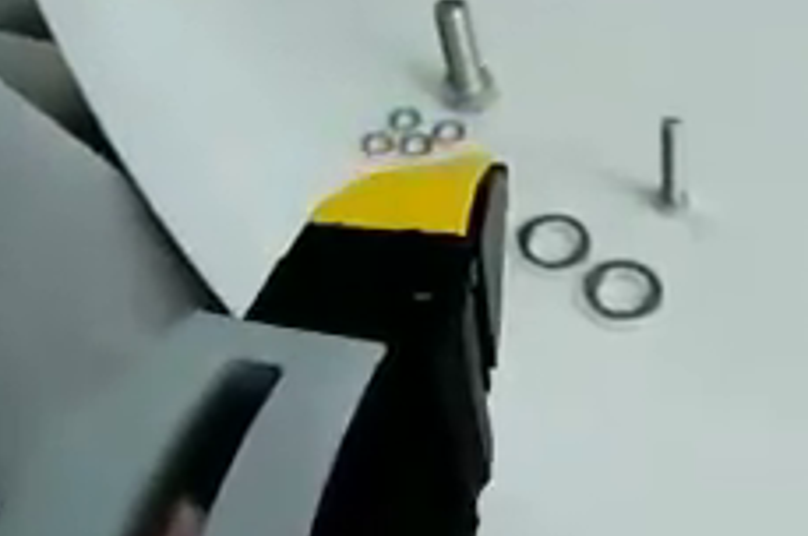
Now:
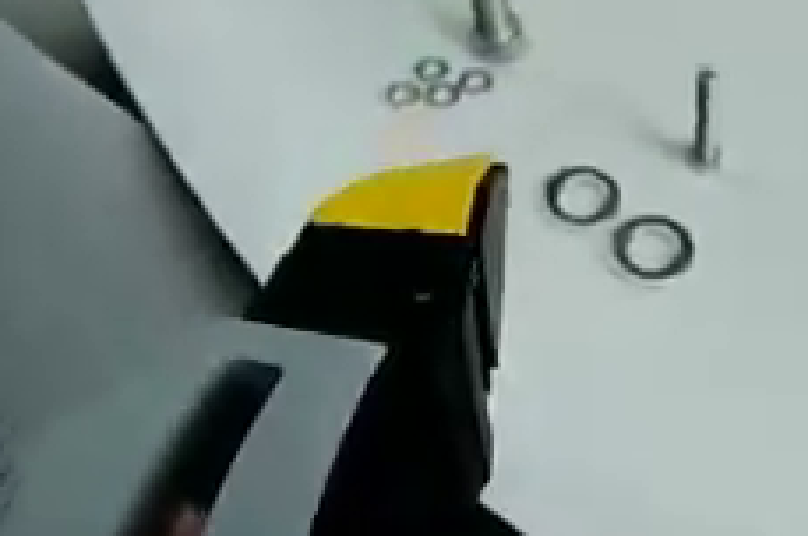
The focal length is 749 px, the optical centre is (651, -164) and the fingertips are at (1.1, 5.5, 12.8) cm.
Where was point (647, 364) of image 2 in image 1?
[627, 399]
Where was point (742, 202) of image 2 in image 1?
[712, 243]
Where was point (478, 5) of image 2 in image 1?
[449, 57]
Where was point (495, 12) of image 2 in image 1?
[466, 64]
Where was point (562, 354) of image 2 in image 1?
[541, 389]
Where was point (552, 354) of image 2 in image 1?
[529, 392]
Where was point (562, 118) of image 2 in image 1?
[533, 167]
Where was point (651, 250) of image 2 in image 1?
[622, 292]
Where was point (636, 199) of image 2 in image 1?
[606, 244]
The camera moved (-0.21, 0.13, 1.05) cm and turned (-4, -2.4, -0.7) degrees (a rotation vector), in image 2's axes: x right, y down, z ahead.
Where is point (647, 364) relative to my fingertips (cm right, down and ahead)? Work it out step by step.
Match in image 1: (627, 399)
Lens distortion: too large to triangulate
Depth by eye ~ 23.3 cm
Right of the camera ~ -0.2 cm
Down from the camera ~ 20.1 cm
From the fingertips = (right, down, depth) - fingertips = (-0.2, 20.1, 23.3) - (1.1, 5.5, 12.8) = (-1.3, 14.6, 10.5) cm
Between the fingers? no
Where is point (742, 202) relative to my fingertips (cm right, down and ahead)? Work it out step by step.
Match in image 1: (712, 243)
Lens distortion: too large to triangulate
Depth by eye ~ 30.3 cm
Right of the camera ~ 4.1 cm
Down from the camera ~ 16.3 cm
From the fingertips = (right, down, depth) - fingertips = (4.1, 16.3, 30.3) - (1.1, 5.5, 12.8) = (3.0, 10.8, 17.5) cm
Between the fingers? no
